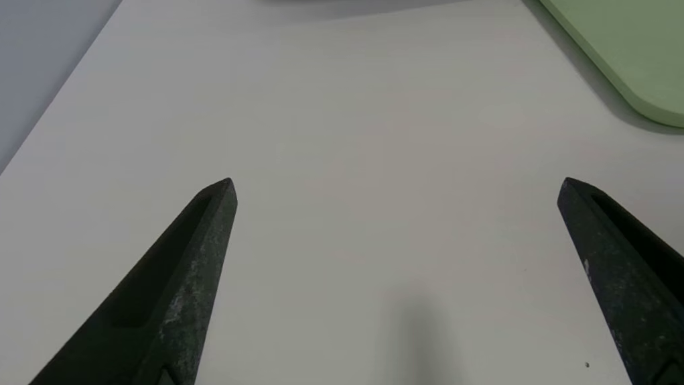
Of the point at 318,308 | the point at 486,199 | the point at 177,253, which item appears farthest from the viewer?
the point at 486,199

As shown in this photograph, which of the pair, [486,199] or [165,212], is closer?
[486,199]

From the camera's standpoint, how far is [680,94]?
0.27m

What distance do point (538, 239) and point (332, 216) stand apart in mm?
110

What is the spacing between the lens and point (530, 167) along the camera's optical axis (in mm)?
249

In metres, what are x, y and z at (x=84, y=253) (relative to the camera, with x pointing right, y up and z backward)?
(-0.148, -0.035, -0.252)

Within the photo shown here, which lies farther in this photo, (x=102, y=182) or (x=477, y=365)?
(x=102, y=182)

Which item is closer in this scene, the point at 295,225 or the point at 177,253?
the point at 177,253

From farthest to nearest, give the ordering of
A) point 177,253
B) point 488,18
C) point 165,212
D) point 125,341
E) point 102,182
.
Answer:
point 488,18, point 102,182, point 165,212, point 177,253, point 125,341

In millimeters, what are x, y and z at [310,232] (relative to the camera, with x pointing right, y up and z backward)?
(-17, -22, -240)

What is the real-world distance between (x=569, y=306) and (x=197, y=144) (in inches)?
9.86

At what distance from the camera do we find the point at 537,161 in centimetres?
25.1

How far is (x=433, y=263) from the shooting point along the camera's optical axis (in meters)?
0.21

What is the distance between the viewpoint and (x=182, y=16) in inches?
18.02

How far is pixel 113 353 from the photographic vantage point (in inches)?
2.69

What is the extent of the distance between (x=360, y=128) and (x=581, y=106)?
5.77 inches

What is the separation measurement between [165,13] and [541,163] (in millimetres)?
412

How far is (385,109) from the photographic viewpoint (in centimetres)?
30.5

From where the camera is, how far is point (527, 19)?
0.36 metres

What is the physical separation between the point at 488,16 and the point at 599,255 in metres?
0.33

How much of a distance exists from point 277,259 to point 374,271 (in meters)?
0.05

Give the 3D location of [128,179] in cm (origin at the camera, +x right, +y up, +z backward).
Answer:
(-14.1, 0.8, -29.1)

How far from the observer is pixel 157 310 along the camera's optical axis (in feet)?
0.25
